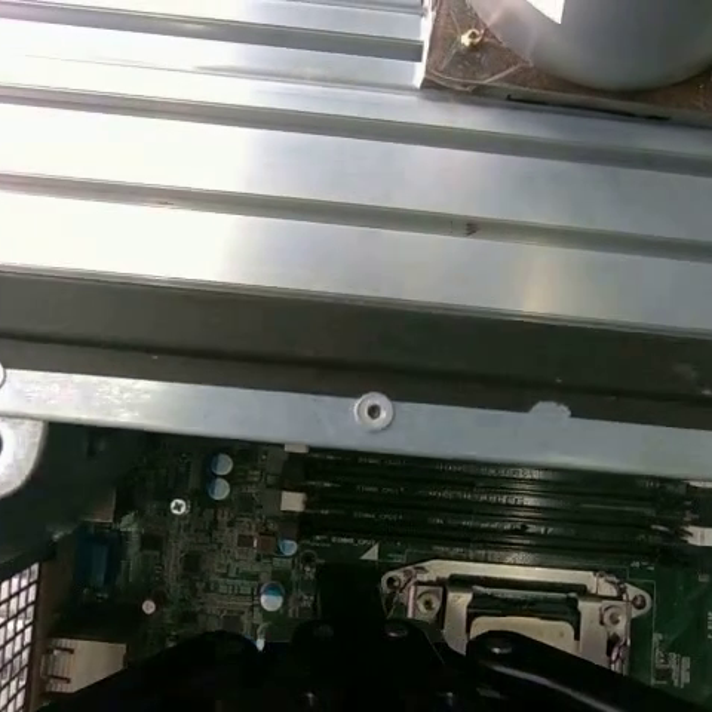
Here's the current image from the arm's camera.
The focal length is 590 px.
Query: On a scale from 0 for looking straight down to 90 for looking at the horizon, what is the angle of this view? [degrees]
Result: 10°
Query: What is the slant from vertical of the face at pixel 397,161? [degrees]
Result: 90°
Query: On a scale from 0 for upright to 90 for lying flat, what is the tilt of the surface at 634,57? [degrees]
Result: 11°
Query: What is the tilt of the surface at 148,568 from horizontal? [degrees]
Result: 1°
